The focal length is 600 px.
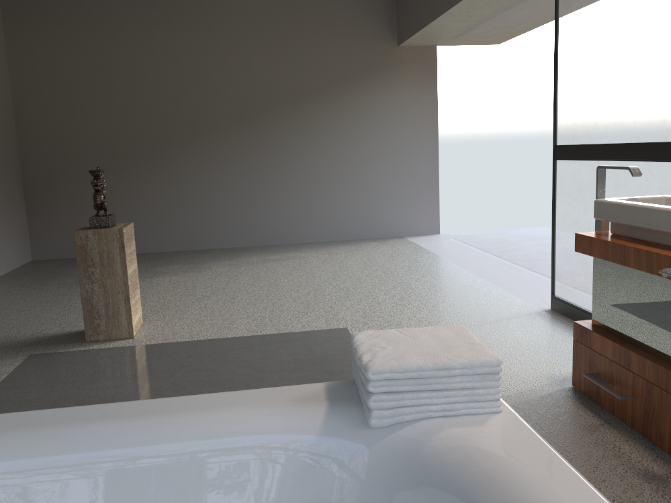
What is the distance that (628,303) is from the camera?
2351 mm

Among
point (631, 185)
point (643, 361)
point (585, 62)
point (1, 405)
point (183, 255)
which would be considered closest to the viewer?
point (643, 361)

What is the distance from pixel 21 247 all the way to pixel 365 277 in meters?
4.04

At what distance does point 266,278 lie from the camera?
5369mm

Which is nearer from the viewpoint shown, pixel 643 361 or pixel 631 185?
pixel 643 361

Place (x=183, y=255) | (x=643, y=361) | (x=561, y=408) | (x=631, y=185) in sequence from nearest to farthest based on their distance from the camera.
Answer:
(x=643, y=361), (x=561, y=408), (x=631, y=185), (x=183, y=255)

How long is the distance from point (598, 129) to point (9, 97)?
6148mm

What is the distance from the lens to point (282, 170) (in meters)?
7.19

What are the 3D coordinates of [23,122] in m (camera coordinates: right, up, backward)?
(-3.51, 1.45, -6.68)

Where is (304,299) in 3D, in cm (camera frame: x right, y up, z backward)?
(-24, -36, -455)

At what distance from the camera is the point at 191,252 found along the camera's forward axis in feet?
22.9

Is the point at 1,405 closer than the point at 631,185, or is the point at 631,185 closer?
the point at 1,405

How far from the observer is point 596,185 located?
108 inches

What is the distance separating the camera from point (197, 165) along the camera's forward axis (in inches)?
277

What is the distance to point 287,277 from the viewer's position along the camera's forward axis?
5.36m

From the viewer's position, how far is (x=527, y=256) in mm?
5878

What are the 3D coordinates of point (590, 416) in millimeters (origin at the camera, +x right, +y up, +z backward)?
(1034, -668, -2429)

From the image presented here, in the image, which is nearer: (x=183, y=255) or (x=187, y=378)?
(x=187, y=378)

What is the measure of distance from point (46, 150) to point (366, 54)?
3872mm

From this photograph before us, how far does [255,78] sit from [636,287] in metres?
5.56

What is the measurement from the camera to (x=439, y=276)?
5.14 metres

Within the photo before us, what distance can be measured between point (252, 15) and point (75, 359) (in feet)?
15.9

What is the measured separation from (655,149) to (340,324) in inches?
80.6
